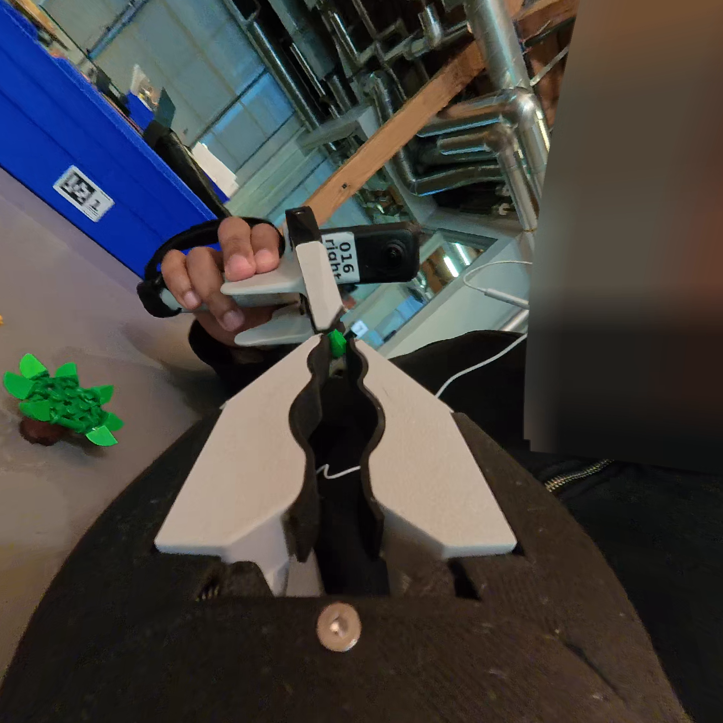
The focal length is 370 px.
Along the viewing direction, how far away is the table at 1,507?
Options: 0.12 m | 0.06 m
=> 0.12 m
Please give distance of pixel 61,90 from the table at 1,507.
Options: 0.04 m | 0.09 m | 0.18 m | 0.36 m
=> 0.36 m
please estimate depth for pixel 319,9
Options: 0.97 m | 1.91 m | 3.75 m | 0.49 m
=> 3.75 m
Compare the depth of pixel 492,20 and pixel 328,47; which is closer to the camera?
Options: pixel 328,47 | pixel 492,20
=> pixel 492,20
camera to pixel 8,629 longer than camera to pixel 61,90?
Options: Yes | No
=> No
Tell me the distance from the viewpoint to pixel 461,122.
Options: 5.33 m | 2.76 m
=> 2.76 m
Calculate the distance from pixel 319,9 to pixel 461,122.
Options: 4.44 m | 2.30 m
=> 2.30 m
Give me the range from the camera to pixel 323,405.
Options: 0.40 m | 0.19 m
=> 0.40 m
